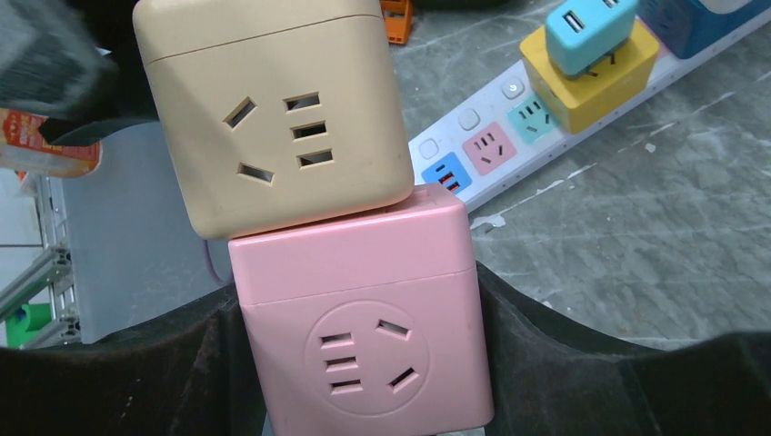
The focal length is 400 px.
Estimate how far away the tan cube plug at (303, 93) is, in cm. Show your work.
Physical size ≈ 5.4 cm
Edges: (163, 124), (393, 75)
Size in the image = √((393 − 163)² + (124 − 75)²) = 235 px
Distance = focal length × physical size / size in the image = 400 × 5.4 / 235 = 9.2 cm
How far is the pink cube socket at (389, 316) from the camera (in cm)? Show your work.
Physical size ≈ 5.8 cm
Edges: (250, 341), (479, 301)
Size in the image = √((479 − 250)² + (341 − 301)²) = 232 px
Distance = focal length × physical size / size in the image = 400 × 5.8 / 232 = 10.0 cm
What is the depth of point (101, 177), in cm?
63.3
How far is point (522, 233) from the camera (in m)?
0.329
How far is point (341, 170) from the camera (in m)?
0.090
